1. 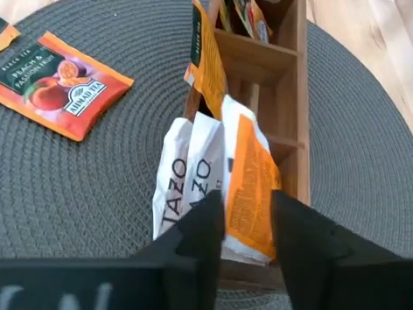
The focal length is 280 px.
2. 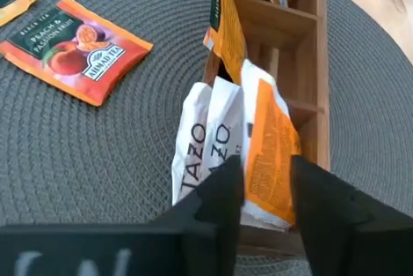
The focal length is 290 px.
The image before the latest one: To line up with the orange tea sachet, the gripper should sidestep left.
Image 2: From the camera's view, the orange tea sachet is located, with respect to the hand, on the left.
